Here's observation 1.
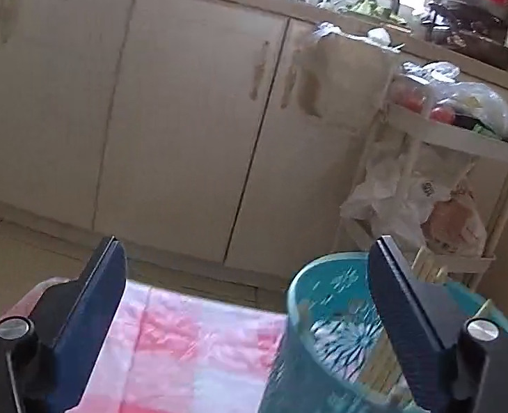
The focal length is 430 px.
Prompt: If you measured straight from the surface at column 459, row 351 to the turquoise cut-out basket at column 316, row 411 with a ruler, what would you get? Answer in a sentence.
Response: The segment joining the surface at column 459, row 351 and the turquoise cut-out basket at column 316, row 411 has a length of 10.2 cm.

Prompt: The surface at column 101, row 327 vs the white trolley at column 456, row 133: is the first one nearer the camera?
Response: yes

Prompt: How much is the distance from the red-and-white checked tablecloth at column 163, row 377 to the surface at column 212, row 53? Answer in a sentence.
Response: The vector from the red-and-white checked tablecloth at column 163, row 377 to the surface at column 212, row 53 has a length of 80.5 cm.

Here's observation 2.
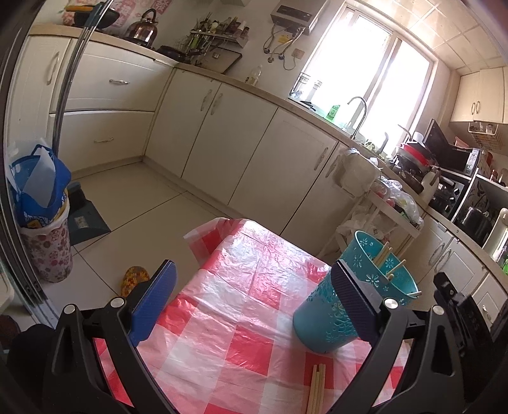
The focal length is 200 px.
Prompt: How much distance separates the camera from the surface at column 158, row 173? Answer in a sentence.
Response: The z-distance from the camera to the surface at column 158, row 173 is 126.7 cm.

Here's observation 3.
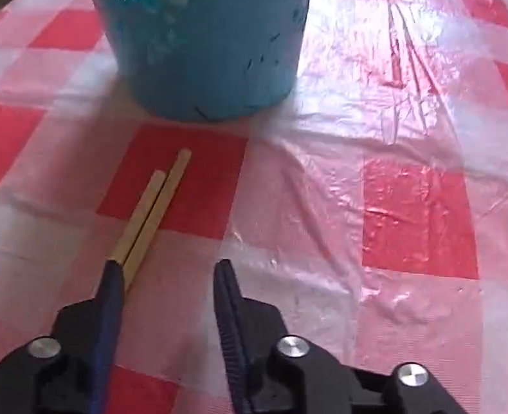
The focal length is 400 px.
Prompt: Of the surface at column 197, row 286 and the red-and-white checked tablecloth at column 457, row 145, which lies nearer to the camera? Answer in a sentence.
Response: Between the surface at column 197, row 286 and the red-and-white checked tablecloth at column 457, row 145, the one that comes first in depth is the surface at column 197, row 286.

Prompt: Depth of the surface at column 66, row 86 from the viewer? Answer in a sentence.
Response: The camera is separated from the surface at column 66, row 86 by 20.2 cm.

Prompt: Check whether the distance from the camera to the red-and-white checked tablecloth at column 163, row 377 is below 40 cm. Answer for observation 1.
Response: yes

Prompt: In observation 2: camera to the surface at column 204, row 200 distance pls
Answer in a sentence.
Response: Seen from the camera, the surface at column 204, row 200 lies at a depth of 125.1 cm.

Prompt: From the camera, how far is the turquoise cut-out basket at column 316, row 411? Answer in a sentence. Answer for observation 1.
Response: The camera sees the turquoise cut-out basket at column 316, row 411 at a depth of 16.2 cm.

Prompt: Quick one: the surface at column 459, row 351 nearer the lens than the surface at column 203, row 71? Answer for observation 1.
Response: yes

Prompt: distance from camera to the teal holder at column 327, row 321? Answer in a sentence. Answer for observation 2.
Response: The camera is separated from the teal holder at column 327, row 321 by 20.4 cm.

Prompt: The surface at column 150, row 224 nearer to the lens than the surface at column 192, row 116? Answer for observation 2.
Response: yes

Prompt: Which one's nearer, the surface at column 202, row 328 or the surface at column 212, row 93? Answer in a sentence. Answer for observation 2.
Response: Weighing the surface at column 202, row 328 against the surface at column 212, row 93 for camera distance, the nearer is the surface at column 202, row 328.

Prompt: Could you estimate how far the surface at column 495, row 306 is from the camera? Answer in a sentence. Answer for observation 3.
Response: The estimated depth of the surface at column 495, row 306 from the camera is 13.8 cm.

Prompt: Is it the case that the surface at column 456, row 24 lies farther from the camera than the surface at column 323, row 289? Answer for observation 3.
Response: yes

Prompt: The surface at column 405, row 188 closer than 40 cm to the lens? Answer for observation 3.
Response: yes

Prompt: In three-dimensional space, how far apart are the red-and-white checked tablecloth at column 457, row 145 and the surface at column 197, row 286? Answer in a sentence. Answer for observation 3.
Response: The red-and-white checked tablecloth at column 457, row 145 and the surface at column 197, row 286 sit about 14.8 cm from each other.

